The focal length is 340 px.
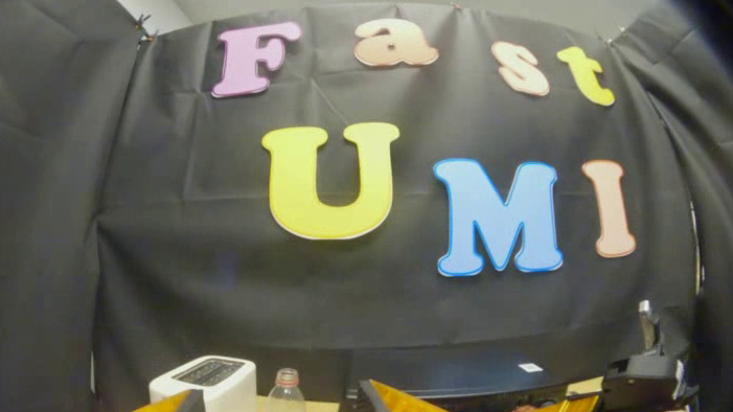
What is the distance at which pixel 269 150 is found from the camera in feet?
2.860

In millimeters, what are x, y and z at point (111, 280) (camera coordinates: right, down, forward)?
(-687, 225, 695)

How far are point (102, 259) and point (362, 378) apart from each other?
0.775m

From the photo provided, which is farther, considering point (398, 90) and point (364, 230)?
point (398, 90)

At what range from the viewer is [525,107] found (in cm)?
97.9

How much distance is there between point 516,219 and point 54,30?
1566 millimetres

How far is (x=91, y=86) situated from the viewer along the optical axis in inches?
29.68

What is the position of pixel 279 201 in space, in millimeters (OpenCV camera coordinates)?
(-216, -15, 817)

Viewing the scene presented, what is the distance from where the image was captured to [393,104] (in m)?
0.956

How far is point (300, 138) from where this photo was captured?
88.7 centimetres

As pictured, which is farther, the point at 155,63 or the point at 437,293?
the point at 155,63

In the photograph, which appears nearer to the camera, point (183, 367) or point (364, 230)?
point (183, 367)

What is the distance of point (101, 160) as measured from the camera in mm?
757

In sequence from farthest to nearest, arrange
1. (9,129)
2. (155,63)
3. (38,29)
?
(155,63) > (38,29) > (9,129)

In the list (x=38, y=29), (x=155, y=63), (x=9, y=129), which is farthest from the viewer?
(x=155, y=63)

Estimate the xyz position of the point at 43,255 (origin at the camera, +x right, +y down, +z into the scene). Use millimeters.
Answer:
(-738, 113, 497)

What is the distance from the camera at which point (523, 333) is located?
75.1 cm

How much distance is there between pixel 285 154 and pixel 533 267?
746mm

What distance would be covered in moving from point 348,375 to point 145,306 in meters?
0.614

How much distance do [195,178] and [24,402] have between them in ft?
2.759

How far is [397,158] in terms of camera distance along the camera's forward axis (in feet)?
2.911

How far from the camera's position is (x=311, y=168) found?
85.3 cm

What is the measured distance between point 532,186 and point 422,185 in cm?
33.8
